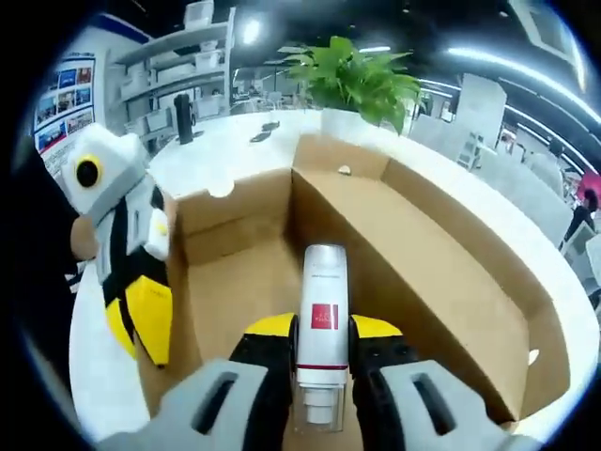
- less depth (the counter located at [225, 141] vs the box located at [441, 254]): the box
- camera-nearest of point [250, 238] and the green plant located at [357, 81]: point [250, 238]
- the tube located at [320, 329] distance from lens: 105 mm
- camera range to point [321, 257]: 138 mm
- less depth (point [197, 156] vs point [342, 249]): point [342, 249]
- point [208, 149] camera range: 564 mm
